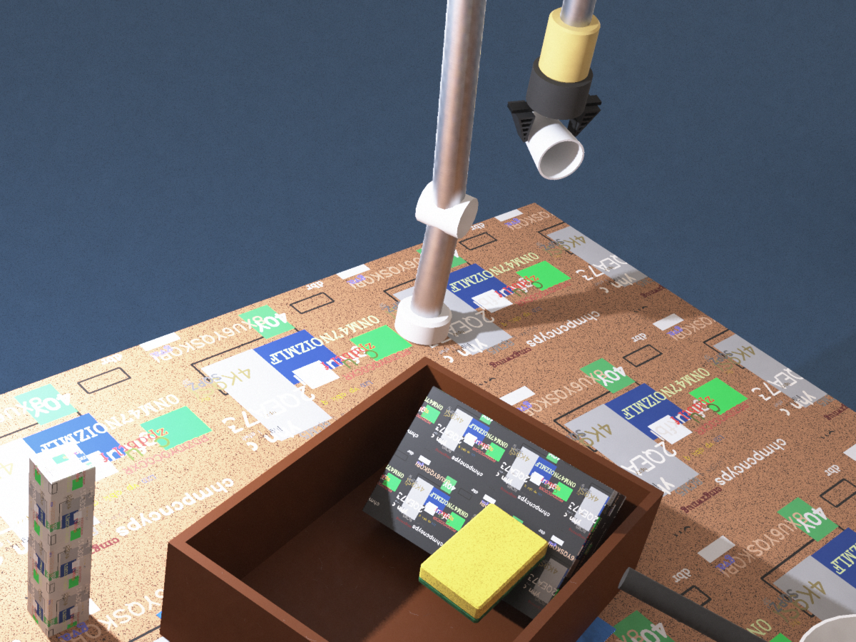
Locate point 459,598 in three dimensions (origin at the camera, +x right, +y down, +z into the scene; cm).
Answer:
(2.9, 25.4, 123.6)

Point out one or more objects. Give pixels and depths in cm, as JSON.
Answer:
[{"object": "box", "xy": [501, 472], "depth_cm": 134.2}]

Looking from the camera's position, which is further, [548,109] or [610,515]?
[548,109]

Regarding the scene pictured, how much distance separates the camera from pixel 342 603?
1.327 meters

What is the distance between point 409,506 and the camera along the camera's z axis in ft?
4.479

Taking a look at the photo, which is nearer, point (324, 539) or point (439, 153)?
point (324, 539)

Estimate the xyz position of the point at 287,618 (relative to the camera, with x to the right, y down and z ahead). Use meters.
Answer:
(-0.119, 0.252, 1.147)

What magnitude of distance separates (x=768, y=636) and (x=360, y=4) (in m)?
3.409

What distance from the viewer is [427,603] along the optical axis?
134.7 cm

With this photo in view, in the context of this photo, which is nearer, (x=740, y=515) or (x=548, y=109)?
(x=740, y=515)

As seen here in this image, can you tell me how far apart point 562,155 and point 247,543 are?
2.644 feet

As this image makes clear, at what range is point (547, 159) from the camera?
6.155ft

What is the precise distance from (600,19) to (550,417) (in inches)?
131.93

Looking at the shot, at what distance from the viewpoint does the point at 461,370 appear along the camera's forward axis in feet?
5.506

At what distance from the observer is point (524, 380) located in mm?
1685

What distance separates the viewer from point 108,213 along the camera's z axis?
10.444ft

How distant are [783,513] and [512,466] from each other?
1.327 ft

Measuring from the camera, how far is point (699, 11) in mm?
4981
